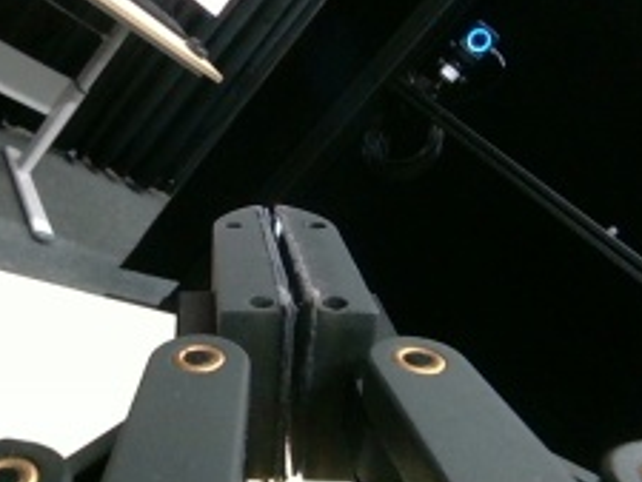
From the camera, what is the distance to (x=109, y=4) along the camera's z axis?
1.48 metres

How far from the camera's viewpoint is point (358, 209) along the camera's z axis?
1759mm

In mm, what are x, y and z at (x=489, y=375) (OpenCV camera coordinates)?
(367, 299, 1483)

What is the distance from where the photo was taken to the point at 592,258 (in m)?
1.41

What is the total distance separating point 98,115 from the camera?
2416 millimetres

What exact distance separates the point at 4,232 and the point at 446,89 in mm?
1308

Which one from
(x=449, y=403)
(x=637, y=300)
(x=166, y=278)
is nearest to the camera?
(x=449, y=403)

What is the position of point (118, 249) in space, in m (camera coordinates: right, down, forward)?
(-0.739, 0.032, 2.181)

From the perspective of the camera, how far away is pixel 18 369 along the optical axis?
373 millimetres

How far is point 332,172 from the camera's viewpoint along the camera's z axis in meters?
1.80

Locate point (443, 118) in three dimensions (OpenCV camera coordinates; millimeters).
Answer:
(300, -311, 1624)

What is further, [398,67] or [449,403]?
[398,67]

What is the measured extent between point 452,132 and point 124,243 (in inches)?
49.56

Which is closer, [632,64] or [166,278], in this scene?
[632,64]

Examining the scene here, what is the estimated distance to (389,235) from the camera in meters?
1.69

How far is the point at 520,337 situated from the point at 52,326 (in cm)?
121.5

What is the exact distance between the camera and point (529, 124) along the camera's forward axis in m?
1.56

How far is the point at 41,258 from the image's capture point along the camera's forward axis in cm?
175.2

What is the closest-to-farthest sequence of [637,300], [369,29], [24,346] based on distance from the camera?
[24,346] → [637,300] → [369,29]

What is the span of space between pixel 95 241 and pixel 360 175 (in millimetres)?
973

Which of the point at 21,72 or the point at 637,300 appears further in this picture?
the point at 21,72

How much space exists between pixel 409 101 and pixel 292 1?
1.15m

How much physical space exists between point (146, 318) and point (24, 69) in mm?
1615
